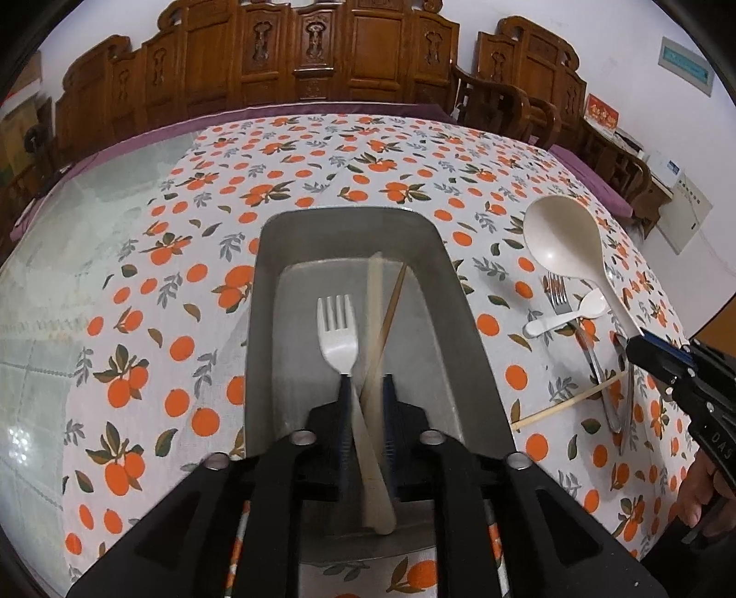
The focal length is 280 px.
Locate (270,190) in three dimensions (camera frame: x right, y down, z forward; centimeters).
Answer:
(-11.2, -14.2, 29.3)

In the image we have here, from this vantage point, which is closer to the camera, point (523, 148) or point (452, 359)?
point (452, 359)

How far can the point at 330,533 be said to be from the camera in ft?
0.407

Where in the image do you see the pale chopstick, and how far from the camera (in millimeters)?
[375,368], 176 millimeters

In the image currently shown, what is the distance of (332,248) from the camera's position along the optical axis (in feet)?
0.733

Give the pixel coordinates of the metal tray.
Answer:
[465,331]

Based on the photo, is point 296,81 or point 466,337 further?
point 296,81

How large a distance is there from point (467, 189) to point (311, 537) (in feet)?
1.315

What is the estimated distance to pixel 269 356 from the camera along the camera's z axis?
0.174 m

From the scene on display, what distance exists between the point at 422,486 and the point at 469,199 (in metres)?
0.340

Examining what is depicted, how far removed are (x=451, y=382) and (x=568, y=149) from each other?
64.84 inches

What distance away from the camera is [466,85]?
0.784 metres

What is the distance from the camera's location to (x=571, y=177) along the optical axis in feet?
1.584

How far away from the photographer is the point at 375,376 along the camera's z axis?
17.3cm

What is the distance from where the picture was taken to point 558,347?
21.1cm

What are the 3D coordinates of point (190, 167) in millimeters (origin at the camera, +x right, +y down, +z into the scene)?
(-271, -223, 329)

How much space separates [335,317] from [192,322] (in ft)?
0.374

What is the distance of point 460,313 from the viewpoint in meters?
0.167

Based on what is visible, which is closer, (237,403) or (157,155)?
(237,403)
